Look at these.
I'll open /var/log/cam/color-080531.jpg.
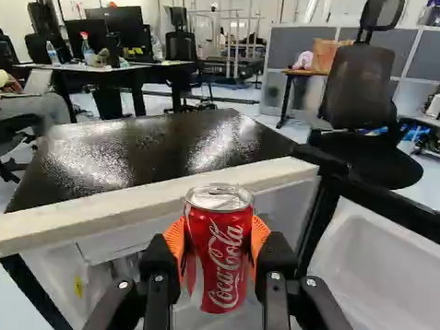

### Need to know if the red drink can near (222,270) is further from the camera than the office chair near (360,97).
No.

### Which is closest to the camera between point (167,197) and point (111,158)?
Point (167,197).

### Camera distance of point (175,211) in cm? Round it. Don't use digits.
Twenty-eight centimetres.

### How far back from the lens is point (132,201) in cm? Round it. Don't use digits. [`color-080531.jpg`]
Twenty-six centimetres.

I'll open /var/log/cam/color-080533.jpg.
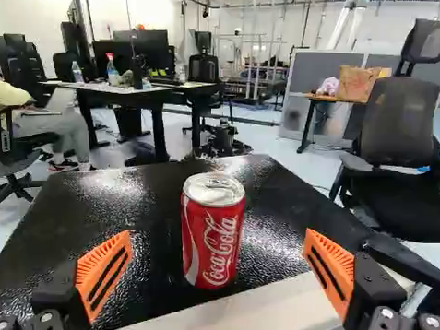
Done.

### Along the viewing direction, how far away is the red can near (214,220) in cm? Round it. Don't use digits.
Eighteen centimetres.

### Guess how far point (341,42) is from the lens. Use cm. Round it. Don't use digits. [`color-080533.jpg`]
Three hundred sixty-five centimetres.

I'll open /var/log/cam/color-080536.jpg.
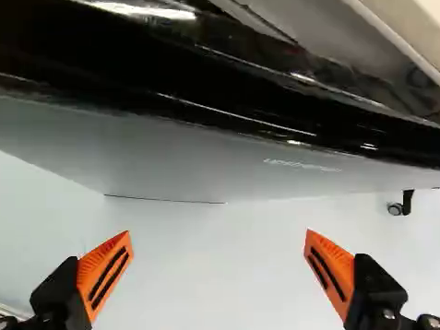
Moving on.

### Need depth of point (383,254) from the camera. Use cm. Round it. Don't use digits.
One hundred twenty-two centimetres.

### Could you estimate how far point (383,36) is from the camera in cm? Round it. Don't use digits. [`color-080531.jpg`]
Two hundred eighty-one centimetres.

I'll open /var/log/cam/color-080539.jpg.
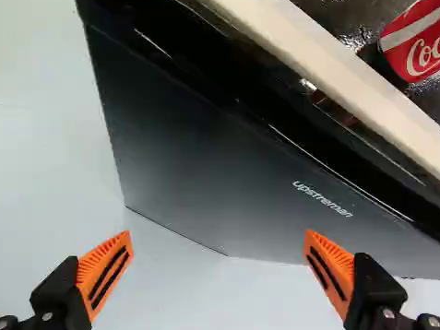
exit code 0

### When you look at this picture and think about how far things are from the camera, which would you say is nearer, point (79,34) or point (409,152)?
Point (409,152).

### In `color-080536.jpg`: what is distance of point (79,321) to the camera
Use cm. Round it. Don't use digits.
Eleven centimetres.

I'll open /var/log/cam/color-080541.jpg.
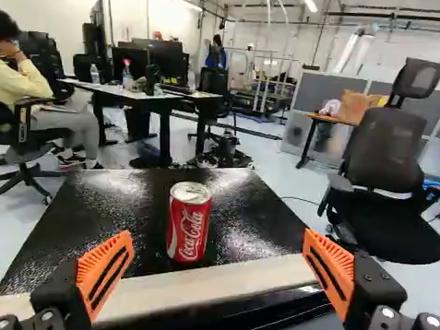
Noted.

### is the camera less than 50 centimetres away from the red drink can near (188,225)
Yes.

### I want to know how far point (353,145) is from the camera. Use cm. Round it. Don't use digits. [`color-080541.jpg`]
One hundred thirty-three centimetres.

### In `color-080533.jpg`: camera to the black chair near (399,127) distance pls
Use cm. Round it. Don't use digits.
One hundred twenty centimetres.

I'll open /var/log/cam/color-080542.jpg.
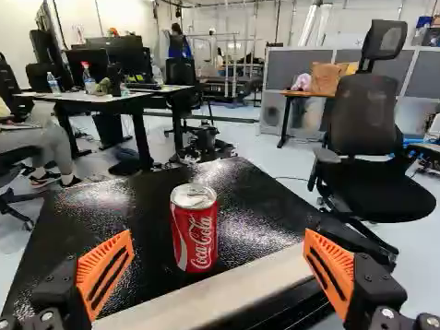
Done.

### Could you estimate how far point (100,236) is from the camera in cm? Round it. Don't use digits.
Thirty-three centimetres.

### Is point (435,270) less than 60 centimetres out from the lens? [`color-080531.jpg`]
Yes.

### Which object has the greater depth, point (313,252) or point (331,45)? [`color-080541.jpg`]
Point (331,45).

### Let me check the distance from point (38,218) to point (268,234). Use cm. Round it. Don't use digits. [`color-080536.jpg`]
Eighty-seven centimetres.

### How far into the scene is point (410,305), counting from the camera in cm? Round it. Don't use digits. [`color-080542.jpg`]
One hundred two centimetres.

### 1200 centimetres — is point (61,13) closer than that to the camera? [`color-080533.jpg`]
Yes.

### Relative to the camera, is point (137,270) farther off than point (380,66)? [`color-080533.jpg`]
No.

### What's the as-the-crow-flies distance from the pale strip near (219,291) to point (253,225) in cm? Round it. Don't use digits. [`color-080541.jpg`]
Sixteen centimetres.

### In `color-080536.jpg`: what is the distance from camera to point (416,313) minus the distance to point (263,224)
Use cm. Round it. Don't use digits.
Twenty-five centimetres.

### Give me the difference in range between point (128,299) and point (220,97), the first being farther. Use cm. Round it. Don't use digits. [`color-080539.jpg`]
Fifty-six centimetres.

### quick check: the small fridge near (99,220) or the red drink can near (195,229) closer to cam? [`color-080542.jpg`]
The red drink can.

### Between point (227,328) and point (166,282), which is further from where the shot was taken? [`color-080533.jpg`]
Point (166,282).

